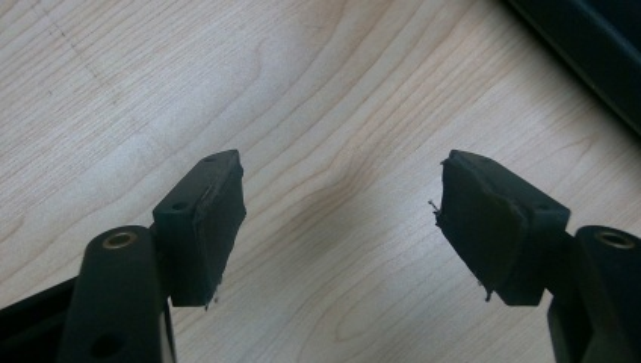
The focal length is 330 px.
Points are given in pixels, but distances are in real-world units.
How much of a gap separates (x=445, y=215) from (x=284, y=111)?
0.087 metres

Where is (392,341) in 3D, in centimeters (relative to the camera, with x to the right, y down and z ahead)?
(3.3, 7.3, 14.8)

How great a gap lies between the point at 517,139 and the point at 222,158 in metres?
0.137

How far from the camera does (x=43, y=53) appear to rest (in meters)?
0.153

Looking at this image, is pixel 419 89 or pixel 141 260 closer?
pixel 141 260

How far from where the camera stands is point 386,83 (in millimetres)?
156

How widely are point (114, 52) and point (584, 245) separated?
7.48 inches

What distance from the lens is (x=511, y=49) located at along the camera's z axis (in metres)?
0.159

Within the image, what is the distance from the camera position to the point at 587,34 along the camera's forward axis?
13.4 cm

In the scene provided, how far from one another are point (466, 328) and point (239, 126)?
0.140 meters

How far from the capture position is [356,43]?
0.516 feet

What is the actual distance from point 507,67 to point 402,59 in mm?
51

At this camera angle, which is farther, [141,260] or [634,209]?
[634,209]

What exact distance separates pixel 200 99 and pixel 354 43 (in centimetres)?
7.8

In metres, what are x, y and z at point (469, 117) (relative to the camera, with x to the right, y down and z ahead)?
(0.072, -0.030, 0.156)

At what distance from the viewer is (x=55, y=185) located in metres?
0.149

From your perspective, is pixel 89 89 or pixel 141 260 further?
pixel 89 89

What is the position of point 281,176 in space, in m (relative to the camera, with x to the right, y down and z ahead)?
(-0.017, -0.002, 0.152)

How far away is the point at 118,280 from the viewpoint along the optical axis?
2.37 inches

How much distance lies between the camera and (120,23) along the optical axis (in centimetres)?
15.5

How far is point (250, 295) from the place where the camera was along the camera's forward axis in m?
0.148
